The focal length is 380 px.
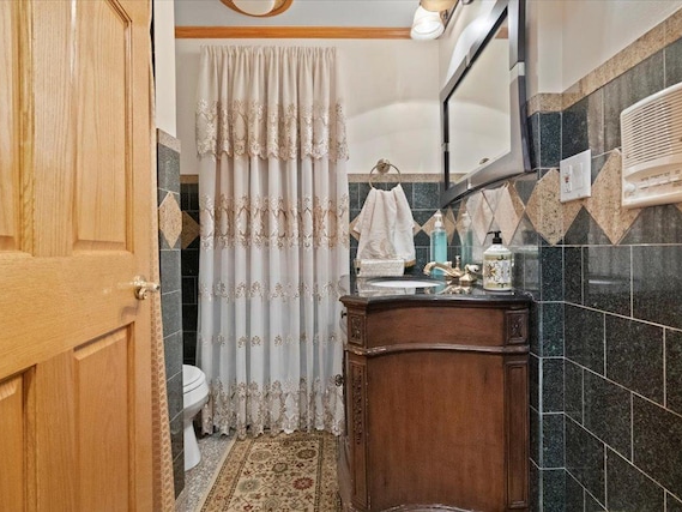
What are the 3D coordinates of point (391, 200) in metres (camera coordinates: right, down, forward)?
(0.29, -0.31, 2.14)

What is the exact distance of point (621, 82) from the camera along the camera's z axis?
915mm

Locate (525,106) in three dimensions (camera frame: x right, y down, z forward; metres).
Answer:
(0.61, -0.49, 1.22)

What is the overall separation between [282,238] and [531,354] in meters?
1.45

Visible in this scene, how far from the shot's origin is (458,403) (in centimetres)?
122

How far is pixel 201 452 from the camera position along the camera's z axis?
6.66 feet

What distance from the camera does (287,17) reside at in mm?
2182

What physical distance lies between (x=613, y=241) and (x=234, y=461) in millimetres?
1912

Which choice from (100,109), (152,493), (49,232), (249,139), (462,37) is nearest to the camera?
(49,232)

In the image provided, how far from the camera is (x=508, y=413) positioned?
1197mm

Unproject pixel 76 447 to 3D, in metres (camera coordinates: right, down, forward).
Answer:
(-0.51, 0.37, 0.74)

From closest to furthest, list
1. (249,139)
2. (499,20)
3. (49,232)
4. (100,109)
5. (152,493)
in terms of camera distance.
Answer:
(49,232)
(100,109)
(152,493)
(499,20)
(249,139)

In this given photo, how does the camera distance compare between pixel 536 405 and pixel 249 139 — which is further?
pixel 249 139

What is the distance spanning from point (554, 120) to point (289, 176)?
140 cm

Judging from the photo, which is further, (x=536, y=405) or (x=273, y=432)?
(x=273, y=432)

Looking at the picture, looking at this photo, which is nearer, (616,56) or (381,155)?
(616,56)

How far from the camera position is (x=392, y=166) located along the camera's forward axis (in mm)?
2287

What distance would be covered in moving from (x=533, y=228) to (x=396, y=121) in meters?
1.37

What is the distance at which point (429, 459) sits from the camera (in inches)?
48.3

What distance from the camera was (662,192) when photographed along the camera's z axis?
0.77m

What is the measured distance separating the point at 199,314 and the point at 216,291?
0.52 feet

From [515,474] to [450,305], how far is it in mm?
574

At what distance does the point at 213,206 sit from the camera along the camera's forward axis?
2201 mm
